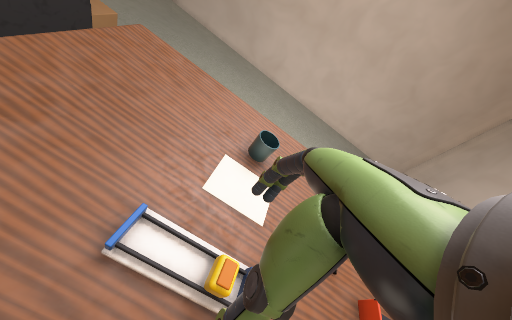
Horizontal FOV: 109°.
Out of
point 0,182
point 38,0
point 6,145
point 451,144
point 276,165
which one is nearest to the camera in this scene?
point 276,165

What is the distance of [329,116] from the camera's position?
10.379 ft

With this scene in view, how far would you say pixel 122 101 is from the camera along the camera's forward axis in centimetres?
44.1

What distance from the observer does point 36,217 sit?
0.262m

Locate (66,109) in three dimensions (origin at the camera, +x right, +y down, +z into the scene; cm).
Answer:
(-37.2, -9.9, 36.5)

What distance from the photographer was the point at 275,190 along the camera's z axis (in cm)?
21.8

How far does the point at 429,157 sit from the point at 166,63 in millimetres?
4058

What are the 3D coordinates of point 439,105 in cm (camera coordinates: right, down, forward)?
(258.8, -76.9, 261.9)

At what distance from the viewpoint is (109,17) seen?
154.3 cm

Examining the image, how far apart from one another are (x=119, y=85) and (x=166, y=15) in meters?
2.738

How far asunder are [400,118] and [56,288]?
3.705 meters

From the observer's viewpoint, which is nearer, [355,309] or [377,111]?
[355,309]

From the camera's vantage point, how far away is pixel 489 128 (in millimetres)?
2615

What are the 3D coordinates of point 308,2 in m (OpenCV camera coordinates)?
(0.665, -1.995, 2.352)

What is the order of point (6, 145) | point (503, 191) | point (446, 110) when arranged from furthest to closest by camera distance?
point (446, 110) → point (503, 191) → point (6, 145)

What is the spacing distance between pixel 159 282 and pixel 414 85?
3.479 meters

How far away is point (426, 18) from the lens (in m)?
2.144

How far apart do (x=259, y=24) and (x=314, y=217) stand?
10.592 ft

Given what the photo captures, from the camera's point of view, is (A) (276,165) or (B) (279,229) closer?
(B) (279,229)

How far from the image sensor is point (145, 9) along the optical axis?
2244mm

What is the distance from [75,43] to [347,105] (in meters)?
3.208

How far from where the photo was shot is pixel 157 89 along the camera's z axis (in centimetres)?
52.2

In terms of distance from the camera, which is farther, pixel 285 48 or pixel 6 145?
pixel 285 48
